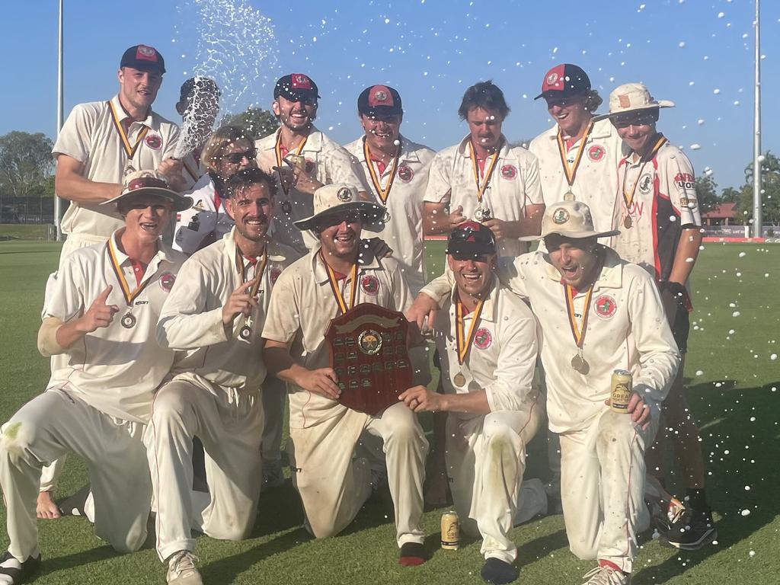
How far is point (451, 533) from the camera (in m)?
5.152
